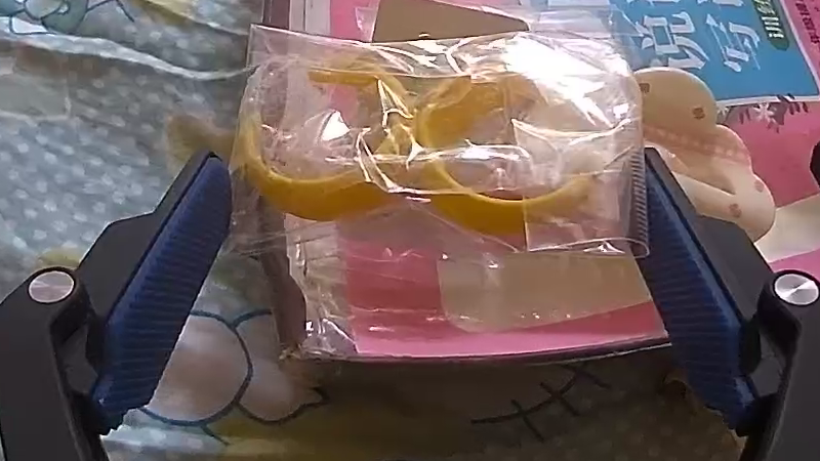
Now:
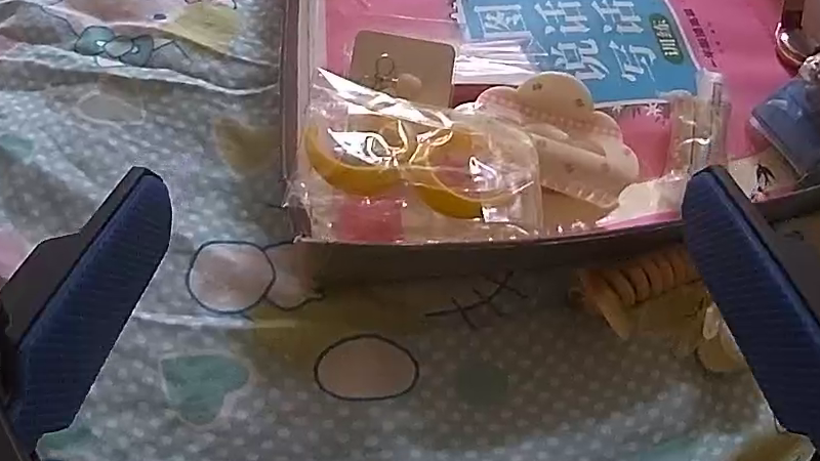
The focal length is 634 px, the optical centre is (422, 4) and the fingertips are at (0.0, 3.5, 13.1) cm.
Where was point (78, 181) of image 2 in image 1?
out of view
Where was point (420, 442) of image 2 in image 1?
out of view
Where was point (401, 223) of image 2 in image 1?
[438, 283]
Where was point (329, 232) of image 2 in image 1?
[330, 296]
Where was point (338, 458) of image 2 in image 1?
out of view
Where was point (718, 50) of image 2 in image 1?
out of view
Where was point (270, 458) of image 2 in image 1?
out of view
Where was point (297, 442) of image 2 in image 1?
out of view
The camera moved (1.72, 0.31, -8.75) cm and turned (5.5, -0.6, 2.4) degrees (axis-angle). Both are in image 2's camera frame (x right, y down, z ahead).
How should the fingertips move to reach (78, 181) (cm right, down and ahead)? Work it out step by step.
Match in image 1: out of view, so can't triangulate
Estimated depth ≈ 21.8 cm
Right of the camera ≈ -13.7 cm
Down from the camera ≈ 7.1 cm
Offset = (right, down, depth) - fingertips = (-13.7, 7.1, 21.8) - (0.0, 3.5, 13.1) = (-13.7, 3.6, 8.7) cm
Between the fingers? no
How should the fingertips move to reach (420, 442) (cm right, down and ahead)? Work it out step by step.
Match in image 1: out of view, so can't triangulate
Estimated depth ≈ 16.7 cm
Right of the camera ≈ -0.1 cm
Down from the camera ≈ 14.0 cm
Offset = (right, down, depth) - fingertips = (-0.1, 14.0, 16.7) - (0.0, 3.5, 13.1) = (-0.1, 10.5, 3.6) cm
Between the fingers? no
